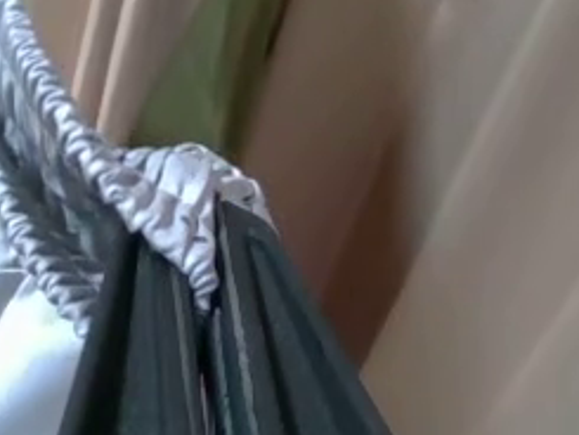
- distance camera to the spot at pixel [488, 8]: 58 centimeters
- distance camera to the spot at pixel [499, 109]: 60 centimeters
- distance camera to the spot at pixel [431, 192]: 64 centimeters
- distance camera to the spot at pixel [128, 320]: 9 centimeters
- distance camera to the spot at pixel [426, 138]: 64 centimeters
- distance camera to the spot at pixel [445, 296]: 66 centimeters
